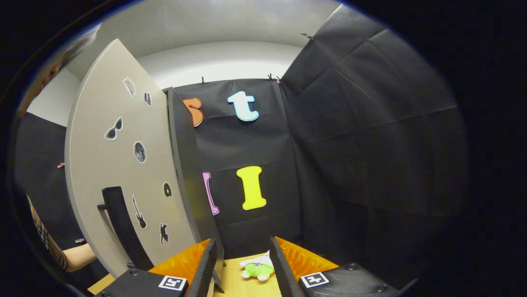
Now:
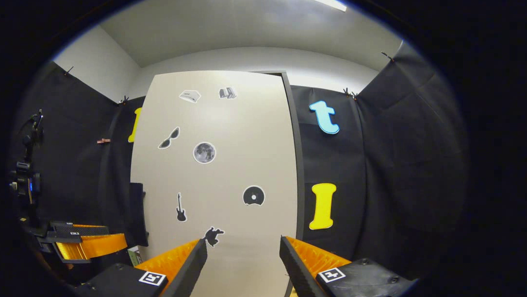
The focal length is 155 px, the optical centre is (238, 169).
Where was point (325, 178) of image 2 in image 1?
[249, 162]
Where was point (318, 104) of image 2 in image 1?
[237, 95]
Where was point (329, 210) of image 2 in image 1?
[258, 190]
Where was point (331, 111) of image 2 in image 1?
[250, 99]
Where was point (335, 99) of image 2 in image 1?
[257, 87]
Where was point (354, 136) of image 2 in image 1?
[278, 119]
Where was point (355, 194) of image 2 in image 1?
[285, 172]
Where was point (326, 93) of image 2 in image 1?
[248, 82]
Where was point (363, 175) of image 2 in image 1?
[290, 153]
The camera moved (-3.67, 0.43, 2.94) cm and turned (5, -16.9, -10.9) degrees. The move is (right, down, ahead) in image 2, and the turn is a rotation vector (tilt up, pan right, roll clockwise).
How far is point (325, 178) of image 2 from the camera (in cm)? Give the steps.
Same point in image 1: (249, 162)
Lens distortion: too large to triangulate
Estimated depth ≈ 19.7 cm
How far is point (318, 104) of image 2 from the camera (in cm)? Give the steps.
Same point in image 1: (237, 95)
Lens distortion: too large to triangulate
Estimated depth ≈ 21.4 cm
